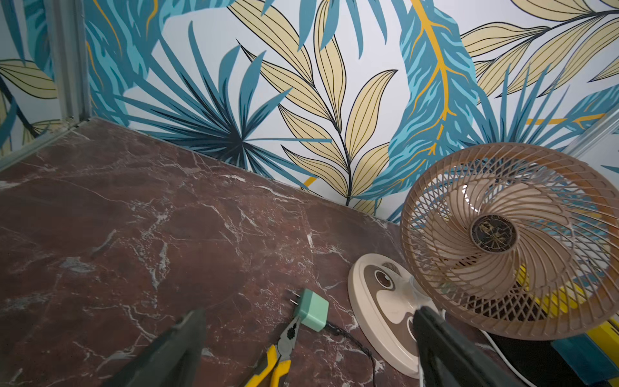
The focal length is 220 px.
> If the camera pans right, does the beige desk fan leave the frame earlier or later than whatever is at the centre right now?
Later
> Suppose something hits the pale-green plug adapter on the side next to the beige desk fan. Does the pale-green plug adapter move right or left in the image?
Left
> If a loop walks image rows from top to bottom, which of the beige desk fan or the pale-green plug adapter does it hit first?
The beige desk fan
